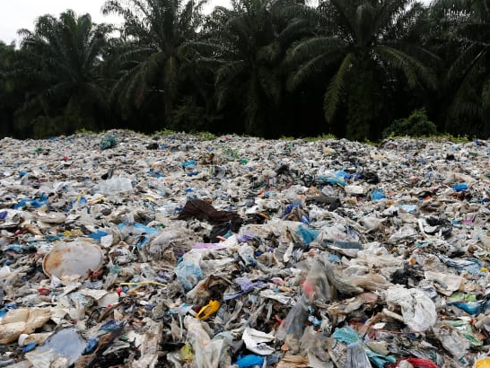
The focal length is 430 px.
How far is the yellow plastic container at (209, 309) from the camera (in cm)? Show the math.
Endpoints: (197, 318), (219, 301)
True span ≈ 19.0 cm
Span in the image = √((219 - 197)² + (318 - 301)²) = 28 px
Distance from the camera = focal length × true span / span in the image = 430 × 19.0 / 28 = 291.8 cm
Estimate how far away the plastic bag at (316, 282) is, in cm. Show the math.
Endpoints: (317, 256), (317, 301)
True span ≈ 29.6 cm
Span in the image = 301 - 256 = 45 px
Distance from the camera = focal length × true span / span in the image = 430 × 29.6 / 45 = 282.8 cm
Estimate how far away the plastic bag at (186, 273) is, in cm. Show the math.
Endpoints: (180, 260), (196, 285)
True span ≈ 22.1 cm
Span in the image = √((196 - 180)² + (285 - 260)²) = 30 px
Distance from the camera = focal length × true span / span in the image = 430 × 22.1 / 30 = 316.8 cm
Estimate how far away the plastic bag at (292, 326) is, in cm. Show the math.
Endpoints: (305, 297), (283, 349)
True span ≈ 34.4 cm
Span in the image = √((305 - 283)² + (349 - 297)²) = 56 px
Distance from the camera = focal length × true span / span in the image = 430 × 34.4 / 56 = 264.1 cm
